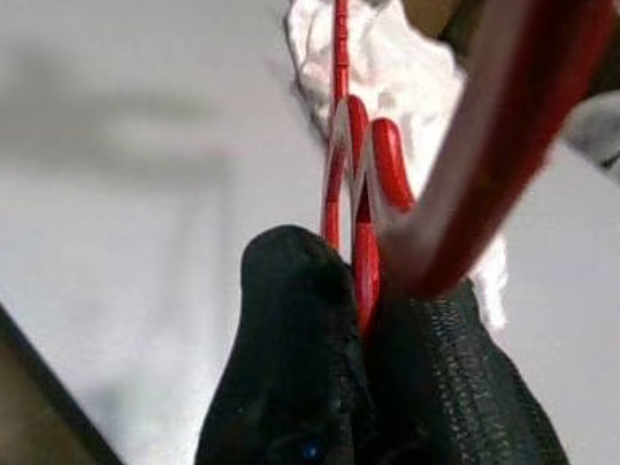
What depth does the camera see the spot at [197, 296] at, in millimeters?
316 mm

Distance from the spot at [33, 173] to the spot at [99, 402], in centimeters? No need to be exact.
14 cm

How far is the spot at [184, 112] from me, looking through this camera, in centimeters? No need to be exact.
44 cm

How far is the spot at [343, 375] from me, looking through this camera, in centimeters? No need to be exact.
7 cm

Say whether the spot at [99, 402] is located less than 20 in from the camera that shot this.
yes

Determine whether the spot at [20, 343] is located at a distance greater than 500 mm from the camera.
no

